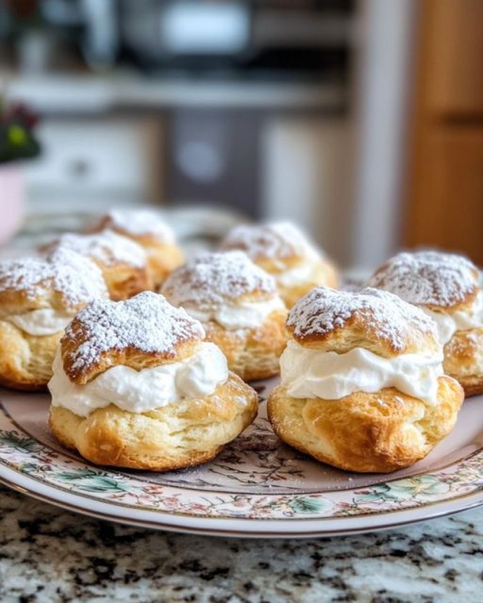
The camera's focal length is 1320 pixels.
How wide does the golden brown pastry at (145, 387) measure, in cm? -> 7.0 centimetres, roughly.
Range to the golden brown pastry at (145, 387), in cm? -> Maybe 45.1 centimetres.
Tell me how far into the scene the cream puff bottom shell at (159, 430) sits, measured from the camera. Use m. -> 0.450 metres, roughly.
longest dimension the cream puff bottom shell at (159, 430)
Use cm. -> It's about 6.7 centimetres long.
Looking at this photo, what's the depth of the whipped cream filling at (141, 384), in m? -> About 0.451 metres.
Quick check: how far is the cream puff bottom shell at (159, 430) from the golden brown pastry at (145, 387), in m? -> That's roughly 0.016 metres.
